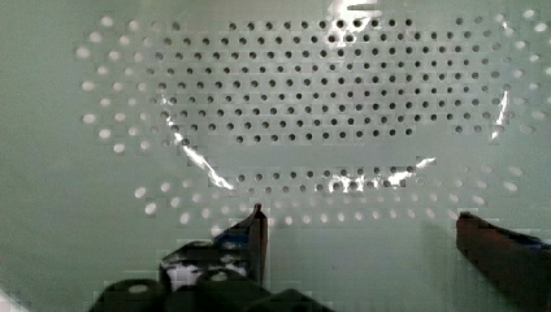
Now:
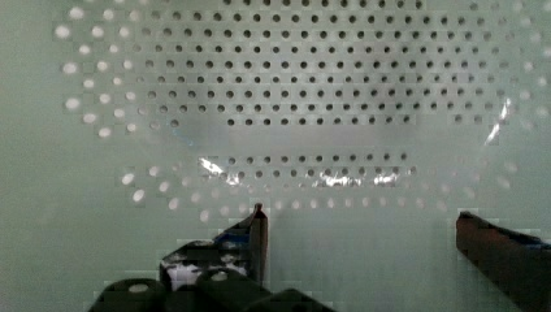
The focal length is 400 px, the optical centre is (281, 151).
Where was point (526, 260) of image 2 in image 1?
on the gripper
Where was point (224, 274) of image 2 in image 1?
on the gripper
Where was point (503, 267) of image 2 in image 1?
on the gripper
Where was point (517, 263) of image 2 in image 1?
on the gripper
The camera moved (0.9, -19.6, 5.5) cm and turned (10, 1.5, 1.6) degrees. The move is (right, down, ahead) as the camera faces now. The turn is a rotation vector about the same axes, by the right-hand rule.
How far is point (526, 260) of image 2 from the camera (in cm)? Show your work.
Same point in image 1: it moves with the camera, so can't triangulate
Estimated depth ≈ 12.4 cm
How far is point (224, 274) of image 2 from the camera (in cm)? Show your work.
Same point in image 1: it moves with the camera, so can't triangulate
Estimated depth ≈ 10.3 cm
